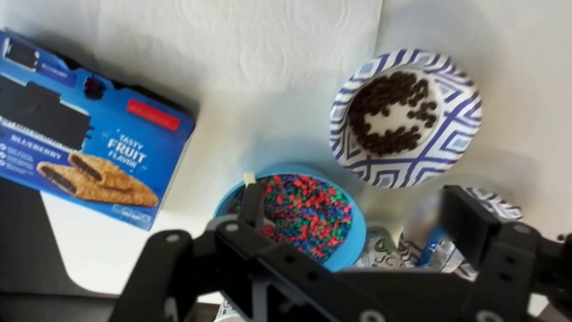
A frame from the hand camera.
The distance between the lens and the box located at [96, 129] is 33.6 centimetres.
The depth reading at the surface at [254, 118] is 37.0 centimetres.
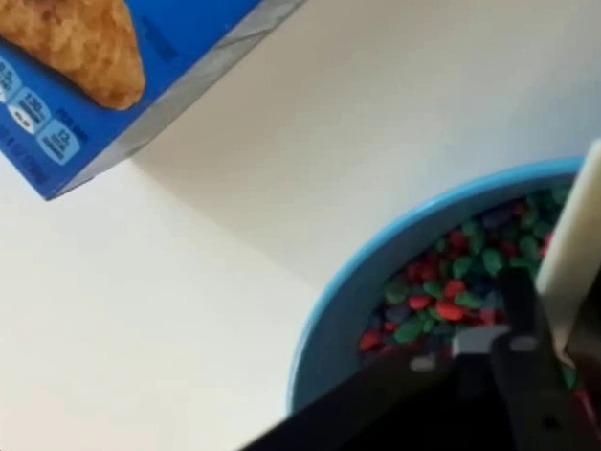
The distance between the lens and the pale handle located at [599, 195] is 12.3 centimetres.
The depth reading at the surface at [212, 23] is 18.4 centimetres.
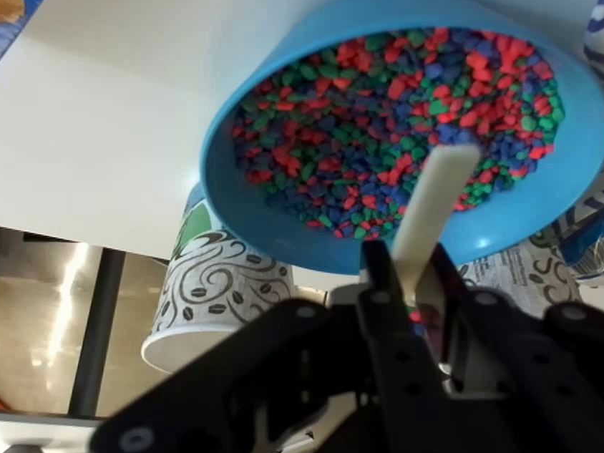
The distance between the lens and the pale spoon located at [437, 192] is 13.7 centimetres.
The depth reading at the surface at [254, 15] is 23.5 centimetres.
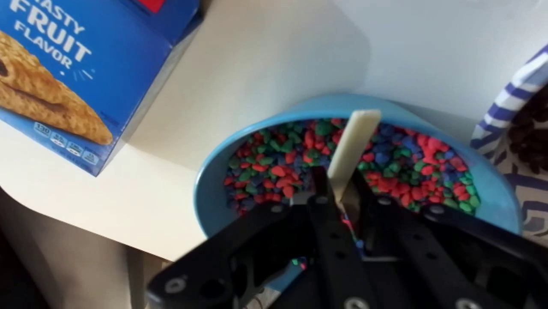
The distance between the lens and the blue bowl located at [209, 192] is 19.0 centimetres.
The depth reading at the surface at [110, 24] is 14.8 centimetres.
